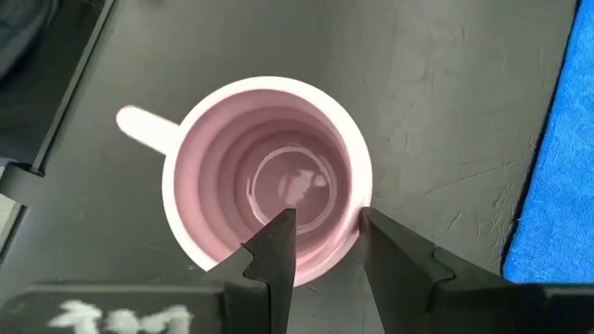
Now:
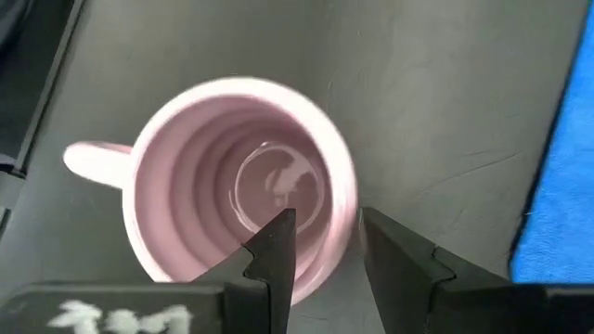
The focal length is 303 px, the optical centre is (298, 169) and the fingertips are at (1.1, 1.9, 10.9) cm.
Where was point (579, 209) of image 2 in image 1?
[564, 216]
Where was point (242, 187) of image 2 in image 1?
[259, 184]
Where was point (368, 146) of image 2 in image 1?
[373, 149]
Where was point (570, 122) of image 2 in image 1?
[555, 136]
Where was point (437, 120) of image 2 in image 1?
[436, 128]
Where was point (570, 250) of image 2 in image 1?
[556, 255]
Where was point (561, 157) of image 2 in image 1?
[548, 167]
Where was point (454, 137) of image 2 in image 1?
[451, 145]
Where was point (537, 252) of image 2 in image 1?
[527, 256]
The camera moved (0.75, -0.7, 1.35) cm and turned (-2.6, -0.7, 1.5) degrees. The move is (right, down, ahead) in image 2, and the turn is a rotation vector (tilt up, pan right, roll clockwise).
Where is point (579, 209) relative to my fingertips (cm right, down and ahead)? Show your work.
Same point in image 1: (564, 216)
Lens distortion: small, but the shift is too small to rely on once the turn is undone
Depth ≈ 18.0 cm
Right of the camera ≈ 16.9 cm
Down from the camera ≈ 2.4 cm
From the fingertips = (right, down, depth) - fingertips = (16.9, 2.4, 18.0) - (1.1, 1.9, 10.9) = (15.8, 0.5, 7.1) cm
Would the fingertips close on that exact spot? no
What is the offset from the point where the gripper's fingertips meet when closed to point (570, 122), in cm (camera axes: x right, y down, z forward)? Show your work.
Same point in image 1: (555, 136)
Lens distortion: small
Without the rotation = (555, 136) rotated by (2.6, 0.7, -1.5) degrees = (562, 115)
Shift in x = 562 - 570 = -8 px, too small to triangulate
Depth ≈ 18.3 cm
Right of the camera ≈ 16.6 cm
Down from the camera ≈ -2.8 cm
From the fingertips = (right, down, depth) - fingertips = (16.6, -2.8, 18.3) - (1.1, 1.9, 10.9) = (15.5, -4.7, 7.4) cm
Would the fingertips close on that exact spot? no
